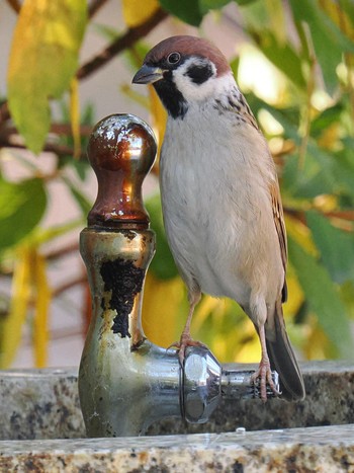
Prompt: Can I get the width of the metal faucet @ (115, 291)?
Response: 72 millimetres

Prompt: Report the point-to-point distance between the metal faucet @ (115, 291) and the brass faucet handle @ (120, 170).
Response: 46 millimetres

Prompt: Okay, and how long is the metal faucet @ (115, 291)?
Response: 113 millimetres

